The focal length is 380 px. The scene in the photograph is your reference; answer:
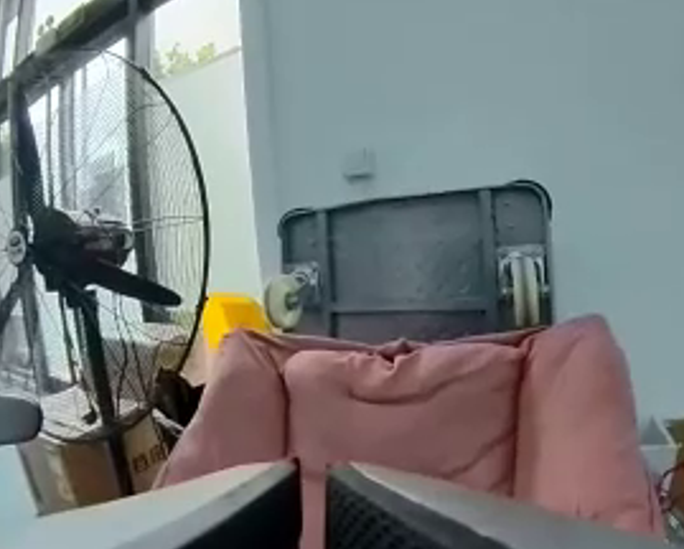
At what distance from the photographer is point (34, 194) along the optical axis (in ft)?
2.007

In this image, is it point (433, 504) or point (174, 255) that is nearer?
point (433, 504)

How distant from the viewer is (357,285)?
0.967 meters

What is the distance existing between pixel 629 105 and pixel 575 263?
0.447 meters

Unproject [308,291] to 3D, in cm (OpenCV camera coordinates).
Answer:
(-8.3, 4.2, 96.2)

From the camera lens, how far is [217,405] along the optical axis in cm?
58.2

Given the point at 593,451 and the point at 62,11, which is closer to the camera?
the point at 593,451

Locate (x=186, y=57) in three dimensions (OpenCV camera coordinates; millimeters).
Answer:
(-814, -1169, 1788)

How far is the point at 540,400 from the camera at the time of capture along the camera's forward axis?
19.24 inches

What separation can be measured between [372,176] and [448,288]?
0.441 meters

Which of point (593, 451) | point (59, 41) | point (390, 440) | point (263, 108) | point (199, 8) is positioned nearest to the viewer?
point (593, 451)

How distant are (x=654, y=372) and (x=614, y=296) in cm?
24.6

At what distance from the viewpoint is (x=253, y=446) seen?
56.6 centimetres

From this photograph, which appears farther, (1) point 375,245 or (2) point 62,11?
(2) point 62,11

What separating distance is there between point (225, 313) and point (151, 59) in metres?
1.663

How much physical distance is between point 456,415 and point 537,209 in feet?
1.673

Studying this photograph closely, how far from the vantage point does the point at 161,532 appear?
0.065m

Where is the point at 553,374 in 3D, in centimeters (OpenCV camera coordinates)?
(29.2, 13.8, 49.1)

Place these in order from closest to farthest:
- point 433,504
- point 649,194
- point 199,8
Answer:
point 433,504
point 649,194
point 199,8

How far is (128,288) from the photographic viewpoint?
0.596 m

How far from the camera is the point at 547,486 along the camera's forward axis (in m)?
0.412

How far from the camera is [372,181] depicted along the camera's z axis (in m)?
1.129

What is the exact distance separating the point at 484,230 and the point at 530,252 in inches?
4.46
